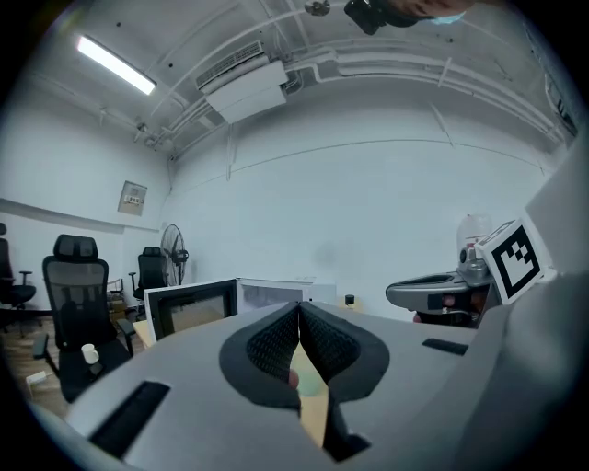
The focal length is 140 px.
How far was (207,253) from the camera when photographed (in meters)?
1.58

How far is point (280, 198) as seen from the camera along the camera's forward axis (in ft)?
4.41

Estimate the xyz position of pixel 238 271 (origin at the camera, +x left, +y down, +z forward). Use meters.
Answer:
(0.602, 0.396, 1.391)

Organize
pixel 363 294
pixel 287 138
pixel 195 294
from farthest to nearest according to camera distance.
pixel 287 138
pixel 363 294
pixel 195 294

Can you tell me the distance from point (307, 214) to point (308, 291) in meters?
0.84

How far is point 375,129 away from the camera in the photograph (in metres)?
1.12

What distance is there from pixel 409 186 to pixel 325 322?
4.640 ft

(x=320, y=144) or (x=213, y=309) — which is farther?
(x=320, y=144)

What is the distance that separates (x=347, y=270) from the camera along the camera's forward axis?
1.07 metres

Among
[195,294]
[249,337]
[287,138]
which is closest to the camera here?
[249,337]

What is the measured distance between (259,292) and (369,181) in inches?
48.22

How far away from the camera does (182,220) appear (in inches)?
73.14

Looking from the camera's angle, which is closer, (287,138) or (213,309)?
(213,309)

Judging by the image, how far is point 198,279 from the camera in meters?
1.59

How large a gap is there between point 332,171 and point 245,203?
97.3 centimetres

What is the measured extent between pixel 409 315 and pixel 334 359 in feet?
4.42

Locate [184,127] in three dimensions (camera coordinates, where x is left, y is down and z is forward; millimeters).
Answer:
(1835, -1781, 1582)

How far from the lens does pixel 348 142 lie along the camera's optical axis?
1.20 metres

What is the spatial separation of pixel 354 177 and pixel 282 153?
0.83 m

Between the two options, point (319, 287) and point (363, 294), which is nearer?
point (319, 287)

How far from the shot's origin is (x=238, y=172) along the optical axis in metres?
1.58

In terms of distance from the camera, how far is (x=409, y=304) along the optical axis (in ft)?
0.37

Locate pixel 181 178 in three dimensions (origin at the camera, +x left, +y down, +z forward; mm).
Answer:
(2116, -1059, 2059)
